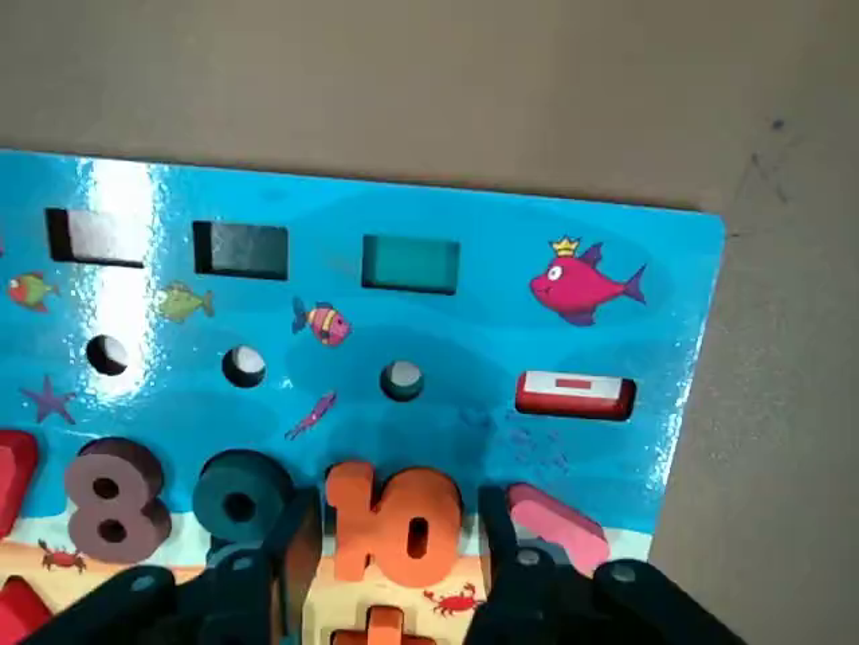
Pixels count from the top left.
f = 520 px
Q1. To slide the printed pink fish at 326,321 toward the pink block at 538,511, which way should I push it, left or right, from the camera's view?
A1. right

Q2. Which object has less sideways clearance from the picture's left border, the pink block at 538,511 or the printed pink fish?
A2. the printed pink fish

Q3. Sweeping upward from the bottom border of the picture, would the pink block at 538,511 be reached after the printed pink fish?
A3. no

